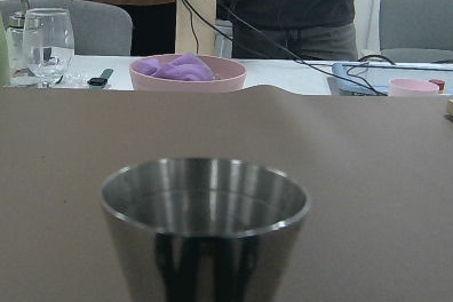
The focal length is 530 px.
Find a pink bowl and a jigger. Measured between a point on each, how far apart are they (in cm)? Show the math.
Pink bowl: at (225, 82), depth ≈ 80.4 cm
Jigger: at (215, 292), depth ≈ 14.2 cm
Offset in the image plane ≈ 11.7 cm
Depth offset = 80.4 - 14.2 = 66.2 cm
Total distance = sqrt(offset in the image plane^2 + depth offset^2) = sqrt(11.7^2 + 66.2^2) = 67.2 cm
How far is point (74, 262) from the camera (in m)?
0.338
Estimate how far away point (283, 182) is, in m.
0.178
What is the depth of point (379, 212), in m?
0.410
